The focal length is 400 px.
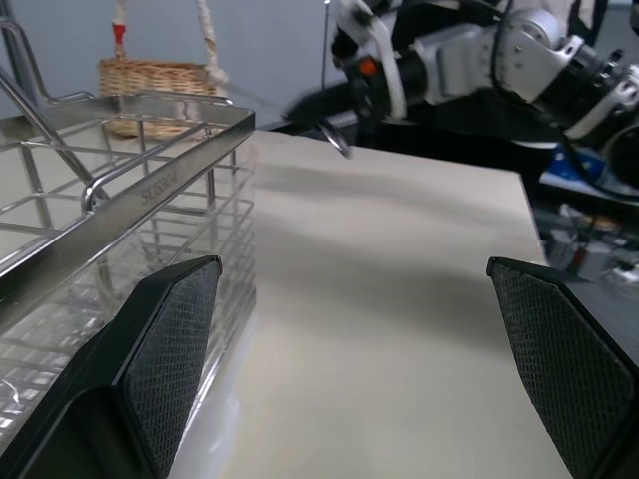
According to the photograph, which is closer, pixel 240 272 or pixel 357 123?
pixel 240 272

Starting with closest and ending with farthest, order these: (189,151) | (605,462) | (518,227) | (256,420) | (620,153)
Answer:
(605,462) < (189,151) < (256,420) < (620,153) < (518,227)

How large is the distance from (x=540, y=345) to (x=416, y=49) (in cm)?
30.6

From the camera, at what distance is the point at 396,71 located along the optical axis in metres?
0.319

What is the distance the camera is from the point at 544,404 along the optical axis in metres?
0.077

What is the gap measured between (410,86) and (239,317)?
232 mm

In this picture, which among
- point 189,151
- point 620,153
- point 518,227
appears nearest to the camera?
point 189,151

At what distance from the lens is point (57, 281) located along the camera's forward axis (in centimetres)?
8.4

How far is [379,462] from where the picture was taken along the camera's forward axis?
188 millimetres

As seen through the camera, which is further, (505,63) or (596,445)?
(505,63)

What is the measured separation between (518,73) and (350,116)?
0.446 ft

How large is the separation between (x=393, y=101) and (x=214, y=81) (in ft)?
1.284

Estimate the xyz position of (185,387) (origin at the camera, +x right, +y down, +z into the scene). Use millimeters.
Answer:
(-26, 29, 78)

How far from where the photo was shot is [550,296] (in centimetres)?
7.5

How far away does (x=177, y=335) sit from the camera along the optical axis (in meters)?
0.075

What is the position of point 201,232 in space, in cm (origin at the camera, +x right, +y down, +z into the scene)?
(-5.4, -0.5, 18.2)

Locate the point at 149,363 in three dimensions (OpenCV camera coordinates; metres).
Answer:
(-0.027, 0.020, 0.063)

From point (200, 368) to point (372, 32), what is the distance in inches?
11.90

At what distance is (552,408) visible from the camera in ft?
0.244

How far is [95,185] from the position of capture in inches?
4.06

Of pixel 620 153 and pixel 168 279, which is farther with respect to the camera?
pixel 620 153

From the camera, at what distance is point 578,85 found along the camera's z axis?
0.964 feet
